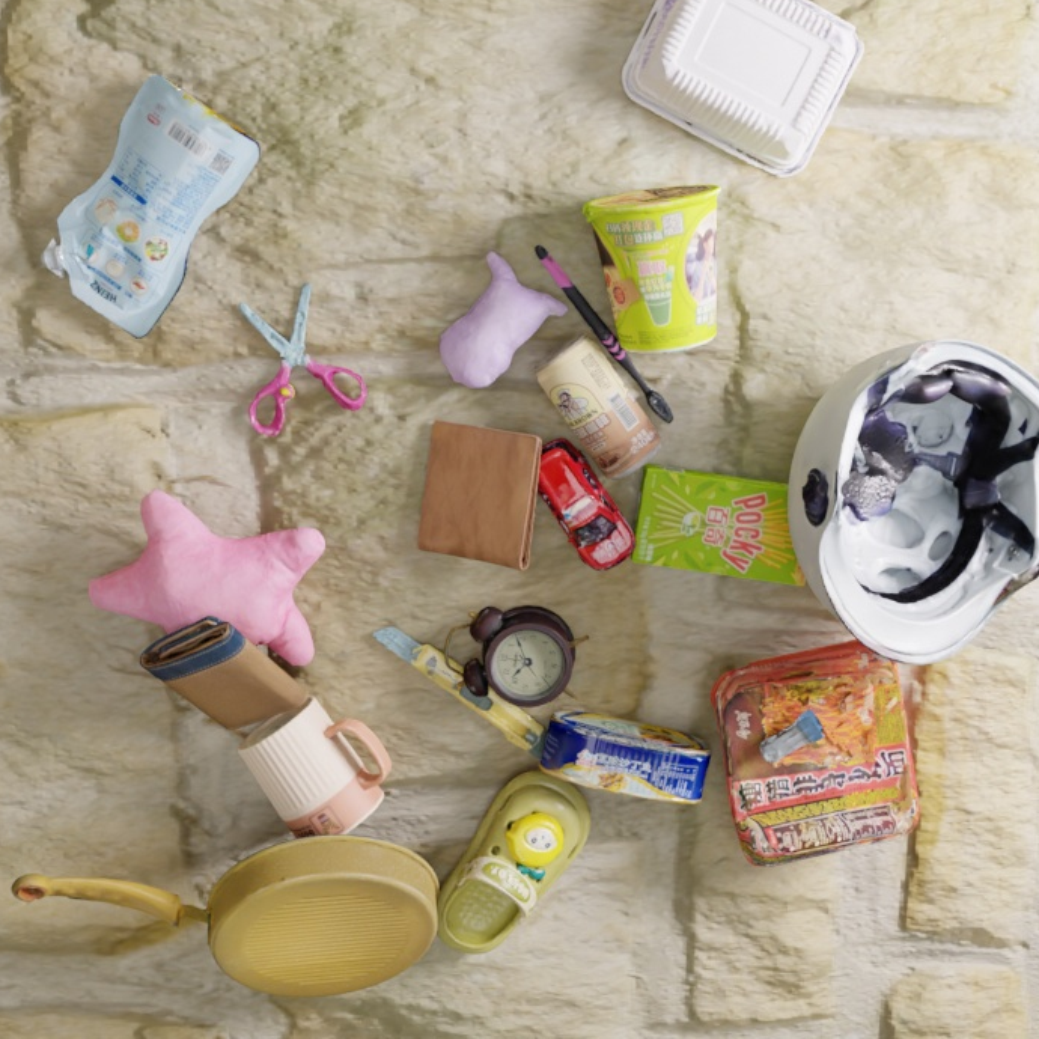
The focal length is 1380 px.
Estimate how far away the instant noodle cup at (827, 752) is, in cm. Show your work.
Edges: (800, 652), (837, 851)
Physical span across the view ≈ 17.8 cm
Span in the image = √((837 - 800)² + (851 - 652)²) = 202 px
Distance from the camera = focal length × physical span / span in the image = 1380 × 17.8 / 202 = 121.6 cm
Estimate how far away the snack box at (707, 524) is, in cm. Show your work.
Edges: (632, 553), (805, 578)
Physical span across the view ≈ 15.2 cm
Span in the image = √((805 - 632)² + (578 - 553)²) = 175 px
Distance from the camera = focal length × physical span / span in the image = 1380 × 15.2 / 175 = 119.9 cm
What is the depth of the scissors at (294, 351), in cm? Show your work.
Edges: (238, 304), (280, 433)
Physical span across the view ≈ 11.4 cm
Span in the image = √((280 - 238)² + (433 - 304)²) = 136 px
Distance from the camera = focal length × physical span / span in the image = 1380 × 11.4 / 136 = 115.7 cm
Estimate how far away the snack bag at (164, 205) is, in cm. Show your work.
Edges: (209, 108), (85, 303)
Physical span across the view ≈ 18.8 cm
Span in the image = √((209 - 85)² + (303 - 108)²) = 231 px
Distance from the camera = focal length × physical span / span in the image = 1380 × 18.8 / 231 = 112.3 cm
